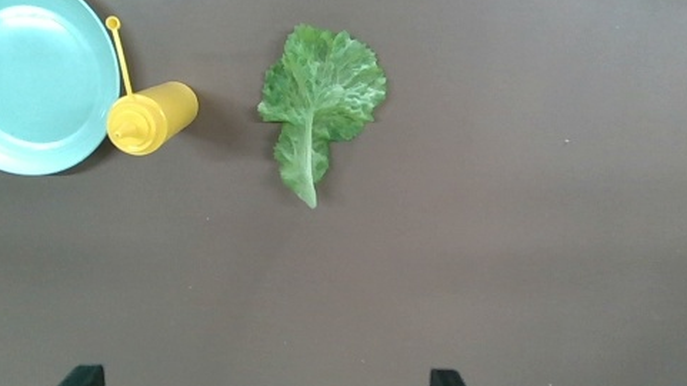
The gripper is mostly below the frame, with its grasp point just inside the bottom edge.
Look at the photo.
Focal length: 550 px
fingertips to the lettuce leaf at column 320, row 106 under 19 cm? no
